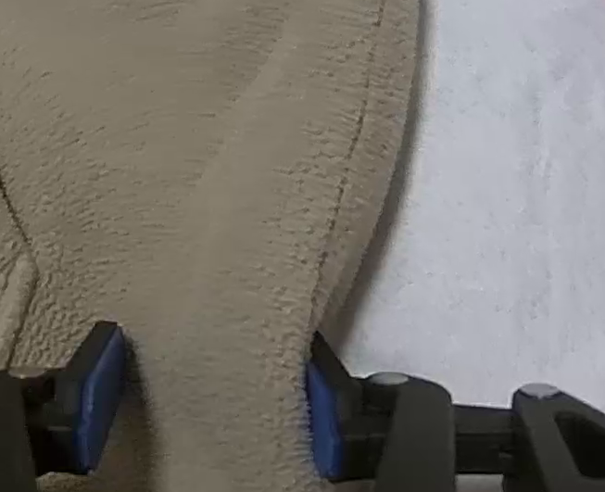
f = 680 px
1. How far from the camera would you say the spot at x=358, y=410 is?
10.6 cm
2. So how far away from us is the spot at x=332, y=272 in this picture?
14.5 cm
3. If you stretched a string from the spot at x=332, y=272 straight to the spot at x=576, y=107, how long would it be?
10.5 cm
